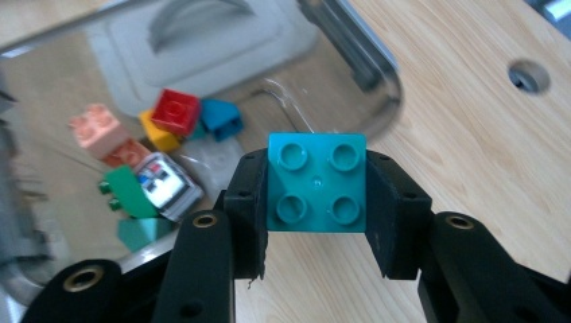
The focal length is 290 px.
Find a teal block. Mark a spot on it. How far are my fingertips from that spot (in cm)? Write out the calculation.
Where the fingertips would meet: at (308, 178), depth: about 11.2 cm
Teal block: at (315, 166), depth: about 9.7 cm
Forward = object depth - fingertip depth = 9.7 - 11.2 = -1.5 cm
Right of the fingertips: about 0.1 cm
Down from the fingertips: about -0.5 cm
Straight-line distance = sqrt(forward^2 + right^2 + down^2) = sqrt((-1.5)^2 + 0.1^2 + (-0.5)^2) = 1.6 cm
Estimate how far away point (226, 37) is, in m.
0.336
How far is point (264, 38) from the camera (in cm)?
33.7
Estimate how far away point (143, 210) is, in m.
0.233
